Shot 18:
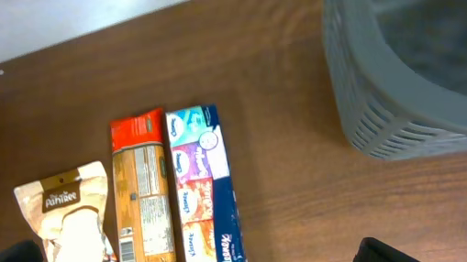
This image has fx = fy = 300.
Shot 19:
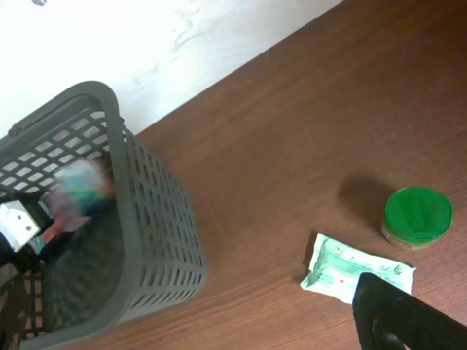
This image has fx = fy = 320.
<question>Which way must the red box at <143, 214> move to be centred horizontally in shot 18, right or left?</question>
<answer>right</answer>
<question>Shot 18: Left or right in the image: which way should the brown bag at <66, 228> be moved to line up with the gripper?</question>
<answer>right</answer>
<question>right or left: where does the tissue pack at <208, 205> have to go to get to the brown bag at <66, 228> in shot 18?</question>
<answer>left</answer>
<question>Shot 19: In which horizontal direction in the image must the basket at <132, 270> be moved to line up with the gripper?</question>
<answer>right</answer>
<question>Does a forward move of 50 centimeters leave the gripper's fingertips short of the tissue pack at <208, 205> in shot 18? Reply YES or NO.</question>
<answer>NO</answer>
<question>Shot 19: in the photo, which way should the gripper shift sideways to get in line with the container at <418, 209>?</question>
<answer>right</answer>
